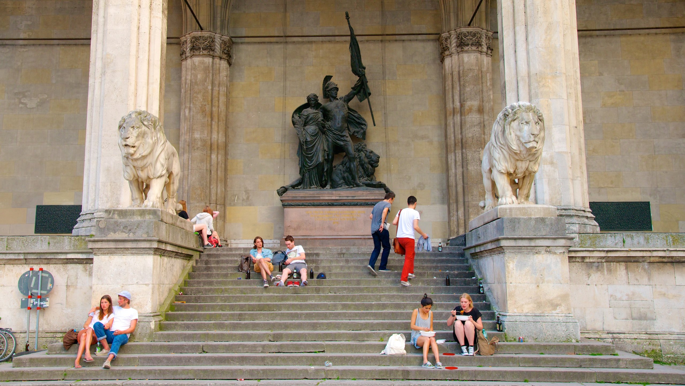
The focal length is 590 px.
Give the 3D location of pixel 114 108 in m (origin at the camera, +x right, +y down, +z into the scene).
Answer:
(-4.72, -1.74, 12.19)

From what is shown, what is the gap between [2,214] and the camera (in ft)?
58.8

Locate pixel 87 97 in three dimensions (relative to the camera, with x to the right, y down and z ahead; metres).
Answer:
(-8.13, -3.03, 18.73)

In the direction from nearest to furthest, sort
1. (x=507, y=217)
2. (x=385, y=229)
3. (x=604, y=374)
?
(x=604, y=374) → (x=507, y=217) → (x=385, y=229)

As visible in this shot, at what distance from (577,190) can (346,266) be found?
4.90 metres

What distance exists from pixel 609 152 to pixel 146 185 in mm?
14057

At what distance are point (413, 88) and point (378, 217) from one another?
8.50 meters

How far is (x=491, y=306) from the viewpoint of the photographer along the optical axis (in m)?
10.1

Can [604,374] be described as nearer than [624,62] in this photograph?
Yes

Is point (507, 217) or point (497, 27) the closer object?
point (507, 217)

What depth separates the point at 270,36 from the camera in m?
19.3

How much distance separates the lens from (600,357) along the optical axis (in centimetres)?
834

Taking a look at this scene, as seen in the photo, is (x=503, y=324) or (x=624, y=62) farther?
(x=624, y=62)

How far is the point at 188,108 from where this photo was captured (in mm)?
17938

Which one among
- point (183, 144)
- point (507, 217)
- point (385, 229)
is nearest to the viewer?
point (507, 217)

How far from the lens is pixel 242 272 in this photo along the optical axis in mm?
11672

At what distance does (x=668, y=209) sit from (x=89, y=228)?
15906mm

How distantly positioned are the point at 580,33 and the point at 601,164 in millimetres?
4279

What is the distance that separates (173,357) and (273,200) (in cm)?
1027

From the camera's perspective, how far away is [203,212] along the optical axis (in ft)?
46.1

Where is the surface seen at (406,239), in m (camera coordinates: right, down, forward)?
(1.18, 0.85, 10.82)

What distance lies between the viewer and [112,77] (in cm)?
1226

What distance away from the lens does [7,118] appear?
18.6 m
